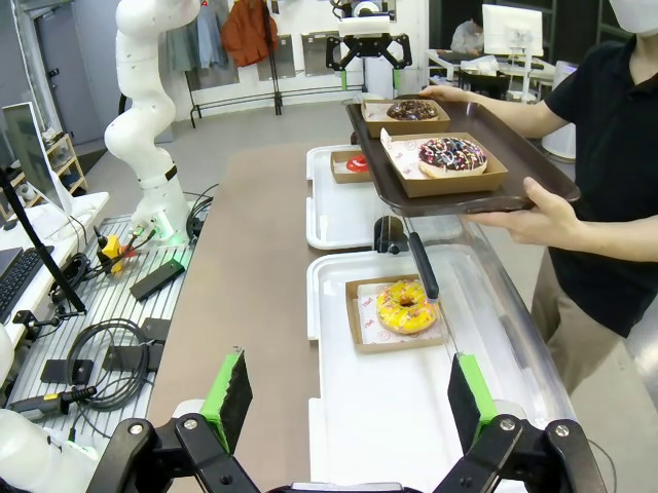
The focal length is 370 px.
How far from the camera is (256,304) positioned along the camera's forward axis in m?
0.622

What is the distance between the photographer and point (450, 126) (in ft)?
2.077

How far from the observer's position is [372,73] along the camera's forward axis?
3990 mm

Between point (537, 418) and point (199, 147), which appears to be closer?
point (537, 418)

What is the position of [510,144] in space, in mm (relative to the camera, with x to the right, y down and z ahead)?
(307, -191, 561)

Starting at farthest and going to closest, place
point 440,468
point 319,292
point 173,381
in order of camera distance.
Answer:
point 319,292, point 173,381, point 440,468

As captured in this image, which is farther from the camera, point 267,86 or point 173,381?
point 267,86

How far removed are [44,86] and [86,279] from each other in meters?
4.302

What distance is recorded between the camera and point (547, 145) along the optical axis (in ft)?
9.754

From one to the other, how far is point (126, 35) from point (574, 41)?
14.340 ft

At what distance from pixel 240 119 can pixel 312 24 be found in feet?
4.678

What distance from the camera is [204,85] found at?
4031mm

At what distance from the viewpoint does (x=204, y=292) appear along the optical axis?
25.78 inches

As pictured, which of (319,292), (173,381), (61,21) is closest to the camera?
(173,381)

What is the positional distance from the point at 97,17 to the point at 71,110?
1.359 metres

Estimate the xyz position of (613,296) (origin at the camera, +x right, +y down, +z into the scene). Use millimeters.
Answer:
(527, 74, 547)

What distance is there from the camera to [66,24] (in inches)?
121.45

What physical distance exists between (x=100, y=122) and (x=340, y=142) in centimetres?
442.3

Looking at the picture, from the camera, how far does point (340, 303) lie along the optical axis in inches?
23.51

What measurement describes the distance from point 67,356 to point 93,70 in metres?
4.384

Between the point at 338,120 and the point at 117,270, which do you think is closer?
the point at 117,270

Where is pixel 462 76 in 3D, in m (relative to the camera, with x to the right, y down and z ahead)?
(1.115, -1.518, 2.749)

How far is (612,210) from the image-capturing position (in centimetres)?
48.6
